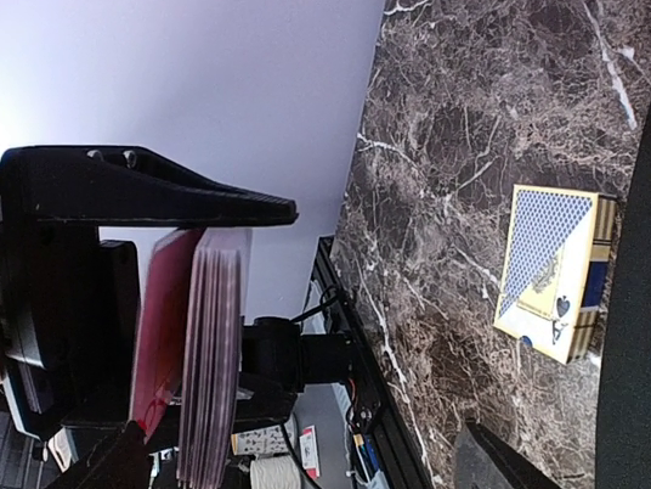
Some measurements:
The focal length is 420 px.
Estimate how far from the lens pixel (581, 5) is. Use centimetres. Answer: Approximately 18.9 cm.
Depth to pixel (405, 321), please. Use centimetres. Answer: I'd say 40.0 cm.
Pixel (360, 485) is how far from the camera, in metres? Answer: Close to 0.454 m.
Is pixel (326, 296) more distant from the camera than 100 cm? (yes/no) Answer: No.
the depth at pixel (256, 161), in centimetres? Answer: About 55.8 cm from the camera.
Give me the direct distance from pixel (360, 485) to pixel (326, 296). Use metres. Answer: Straight line: 0.280 m.
